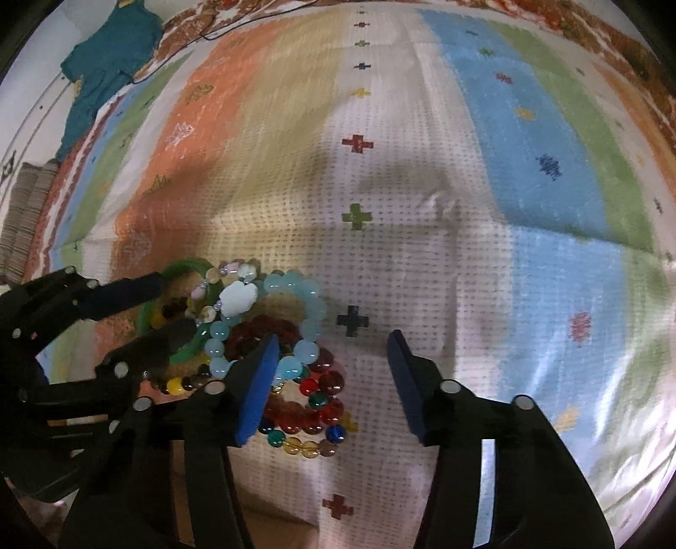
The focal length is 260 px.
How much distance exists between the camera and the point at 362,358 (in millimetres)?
125

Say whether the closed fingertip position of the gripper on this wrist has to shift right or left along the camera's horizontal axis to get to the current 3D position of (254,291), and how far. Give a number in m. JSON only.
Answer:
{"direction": "left", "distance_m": 0.045}

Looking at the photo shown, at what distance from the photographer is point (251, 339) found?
134mm

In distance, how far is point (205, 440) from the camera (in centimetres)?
5.3

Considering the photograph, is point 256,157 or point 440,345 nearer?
point 440,345

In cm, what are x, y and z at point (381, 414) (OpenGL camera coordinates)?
(2.2, -6.9, -11.6)

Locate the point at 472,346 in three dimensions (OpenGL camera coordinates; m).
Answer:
(0.067, -0.035, -0.114)

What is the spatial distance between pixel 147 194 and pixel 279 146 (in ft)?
0.461

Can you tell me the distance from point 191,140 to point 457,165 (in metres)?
0.232

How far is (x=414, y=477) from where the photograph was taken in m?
0.101

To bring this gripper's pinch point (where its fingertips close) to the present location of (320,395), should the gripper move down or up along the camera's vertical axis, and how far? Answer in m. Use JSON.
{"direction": "down", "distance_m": 0.021}

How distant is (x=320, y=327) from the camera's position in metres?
0.132

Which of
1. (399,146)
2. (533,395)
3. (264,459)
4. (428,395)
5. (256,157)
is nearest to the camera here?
(428,395)

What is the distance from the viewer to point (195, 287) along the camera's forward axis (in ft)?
0.515

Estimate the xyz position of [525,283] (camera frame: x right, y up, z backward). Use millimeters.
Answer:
(101, -4, -113)

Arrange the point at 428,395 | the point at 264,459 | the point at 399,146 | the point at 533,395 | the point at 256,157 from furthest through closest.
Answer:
1. the point at 256,157
2. the point at 399,146
3. the point at 264,459
4. the point at 533,395
5. the point at 428,395

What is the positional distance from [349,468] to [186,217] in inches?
7.67

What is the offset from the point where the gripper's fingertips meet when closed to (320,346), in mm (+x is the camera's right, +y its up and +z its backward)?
(-9, 0, -2)

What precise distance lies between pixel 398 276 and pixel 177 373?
0.513 feet

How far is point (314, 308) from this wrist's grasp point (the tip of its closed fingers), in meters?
0.024

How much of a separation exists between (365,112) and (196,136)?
16.1 centimetres

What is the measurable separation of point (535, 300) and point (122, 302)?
0.227 m

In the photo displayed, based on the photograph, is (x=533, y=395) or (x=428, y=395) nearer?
(x=428, y=395)

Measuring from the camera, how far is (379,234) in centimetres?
13.6

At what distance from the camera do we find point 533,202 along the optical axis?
0.124m

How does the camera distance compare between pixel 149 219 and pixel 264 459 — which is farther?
pixel 149 219

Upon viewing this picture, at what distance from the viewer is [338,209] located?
0.143 metres
